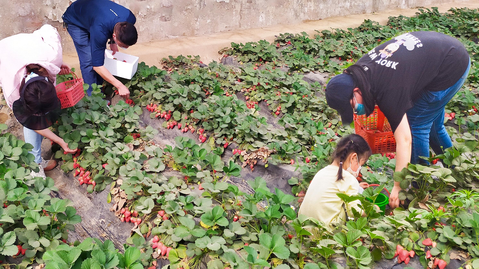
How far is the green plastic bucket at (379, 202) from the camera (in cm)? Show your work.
Edges: (367, 197), (383, 214)
Real size ≈ 15.4 cm
Apparent size = √((383 − 367)² + (214 − 197)²) = 23 px
Focal length ≈ 350 px
Distance from the camera = focal length × real size / apparent size = 350 × 15.4 / 23 = 234.3 cm
